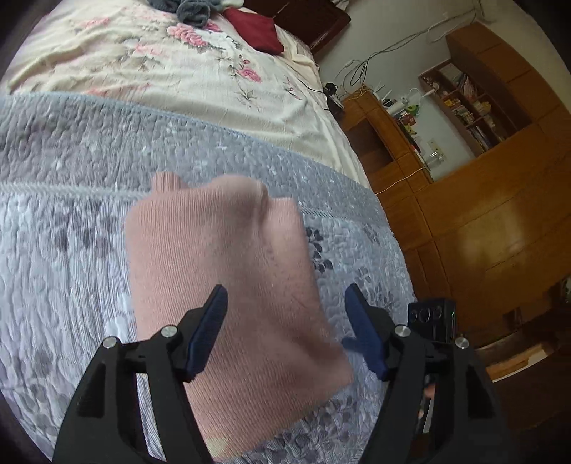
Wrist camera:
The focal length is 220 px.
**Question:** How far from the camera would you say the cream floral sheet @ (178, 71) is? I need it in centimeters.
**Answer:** Around 33.1 cm.

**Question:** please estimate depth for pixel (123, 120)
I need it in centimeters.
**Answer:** It's 22.2 cm away.

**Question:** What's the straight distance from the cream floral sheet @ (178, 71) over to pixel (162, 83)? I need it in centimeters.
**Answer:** Around 7.7 cm.

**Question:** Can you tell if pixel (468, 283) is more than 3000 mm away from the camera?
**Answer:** No

